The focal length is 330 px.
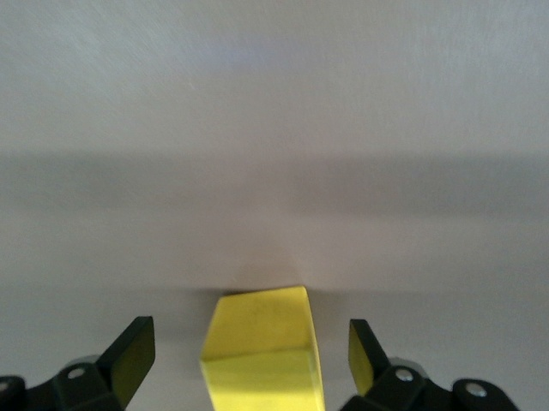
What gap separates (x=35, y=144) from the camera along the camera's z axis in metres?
0.163

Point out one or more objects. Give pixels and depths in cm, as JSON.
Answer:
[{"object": "yellow cube", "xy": [262, 351], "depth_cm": 14.1}]

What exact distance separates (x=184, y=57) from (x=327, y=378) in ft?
0.632

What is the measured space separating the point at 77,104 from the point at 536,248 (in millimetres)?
241

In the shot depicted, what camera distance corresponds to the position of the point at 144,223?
0.174 meters

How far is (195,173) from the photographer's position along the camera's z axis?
0.540 feet

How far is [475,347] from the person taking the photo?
0.623 feet

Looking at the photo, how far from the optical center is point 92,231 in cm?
17.6

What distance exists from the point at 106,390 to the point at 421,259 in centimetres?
15.1

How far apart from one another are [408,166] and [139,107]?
132 mm

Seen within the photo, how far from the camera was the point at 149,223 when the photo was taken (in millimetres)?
173

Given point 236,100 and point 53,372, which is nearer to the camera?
point 236,100

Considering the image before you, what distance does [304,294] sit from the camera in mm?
175

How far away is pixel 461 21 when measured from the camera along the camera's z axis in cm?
14.1

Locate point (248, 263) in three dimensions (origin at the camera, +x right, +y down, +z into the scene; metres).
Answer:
(-0.015, 0.030, 0.179)

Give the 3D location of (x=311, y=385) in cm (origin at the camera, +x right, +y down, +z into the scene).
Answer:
(1.5, 7.8, 14.4)

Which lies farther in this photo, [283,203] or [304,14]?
[283,203]
